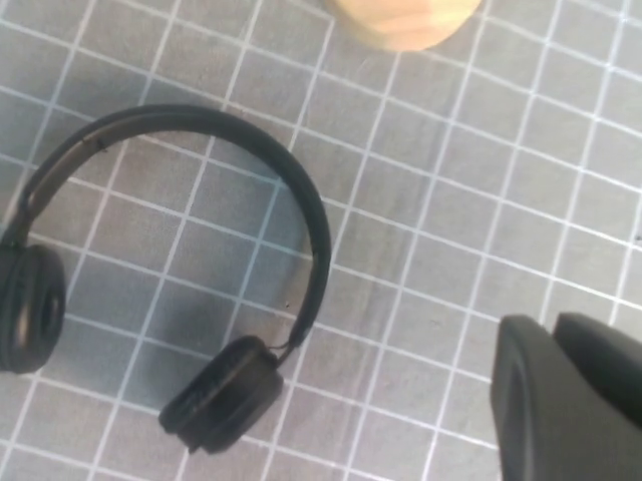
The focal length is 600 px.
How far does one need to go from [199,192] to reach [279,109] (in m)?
0.076

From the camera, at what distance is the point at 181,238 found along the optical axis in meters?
0.379

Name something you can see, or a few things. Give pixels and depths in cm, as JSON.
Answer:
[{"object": "headphones", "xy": [223, 392], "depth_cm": 31.8}]

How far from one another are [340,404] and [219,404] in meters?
0.092

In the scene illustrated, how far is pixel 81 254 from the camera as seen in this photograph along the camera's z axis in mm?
369

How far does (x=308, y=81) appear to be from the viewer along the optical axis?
0.402 meters

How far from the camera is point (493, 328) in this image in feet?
1.312

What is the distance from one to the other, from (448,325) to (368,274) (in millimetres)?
62

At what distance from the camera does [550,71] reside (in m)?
0.427

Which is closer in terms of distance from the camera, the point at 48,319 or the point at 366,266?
the point at 48,319

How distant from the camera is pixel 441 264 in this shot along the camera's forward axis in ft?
1.316

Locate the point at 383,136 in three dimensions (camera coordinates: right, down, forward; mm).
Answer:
(47, -74, 405)

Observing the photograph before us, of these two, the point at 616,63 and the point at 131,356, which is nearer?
the point at 131,356

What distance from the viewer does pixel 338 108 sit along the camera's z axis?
403 mm

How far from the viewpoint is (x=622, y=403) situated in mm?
75

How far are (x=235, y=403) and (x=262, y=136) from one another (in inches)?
6.32

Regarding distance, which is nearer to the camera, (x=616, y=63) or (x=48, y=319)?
(x=48, y=319)

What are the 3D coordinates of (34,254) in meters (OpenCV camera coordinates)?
(-0.150, 0.004, 0.329)
